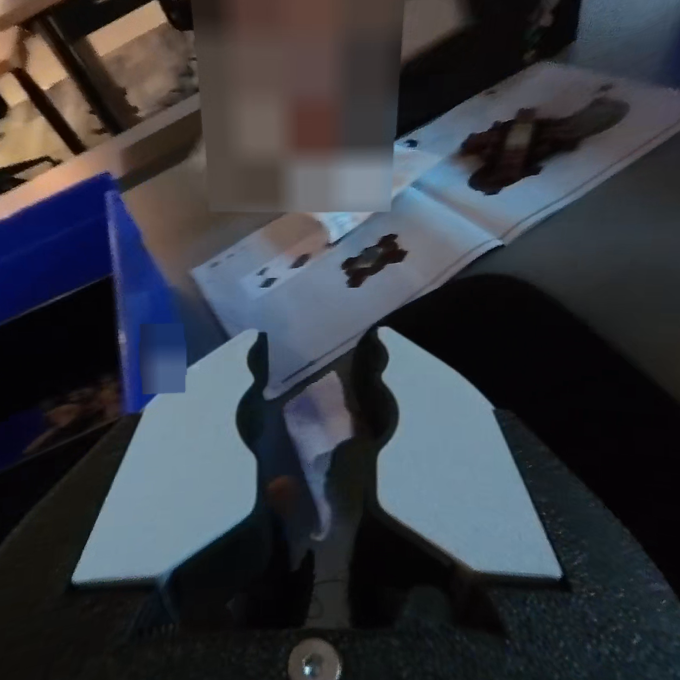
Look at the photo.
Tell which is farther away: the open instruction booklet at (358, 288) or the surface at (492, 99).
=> Farther: the surface at (492, 99)
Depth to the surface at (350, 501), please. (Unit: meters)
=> Somewhere near 0.227 meters.
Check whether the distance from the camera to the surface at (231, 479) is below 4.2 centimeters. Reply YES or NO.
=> NO
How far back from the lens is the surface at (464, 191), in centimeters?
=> 35.8 centimeters or so.
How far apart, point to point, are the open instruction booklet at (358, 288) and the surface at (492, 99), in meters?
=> Roughly 0.249 meters.
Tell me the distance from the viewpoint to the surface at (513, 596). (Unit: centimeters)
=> I'd estimate 6.0 centimeters.
